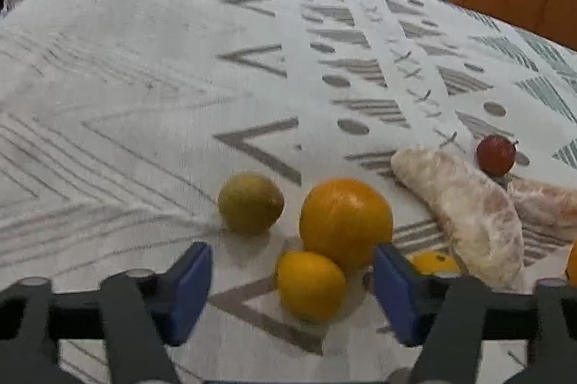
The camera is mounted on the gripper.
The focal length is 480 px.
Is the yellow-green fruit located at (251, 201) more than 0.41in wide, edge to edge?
Yes
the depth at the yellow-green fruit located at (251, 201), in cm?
18.4cm
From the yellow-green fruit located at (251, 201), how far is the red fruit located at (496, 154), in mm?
159mm
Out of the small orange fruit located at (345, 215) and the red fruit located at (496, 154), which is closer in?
The small orange fruit
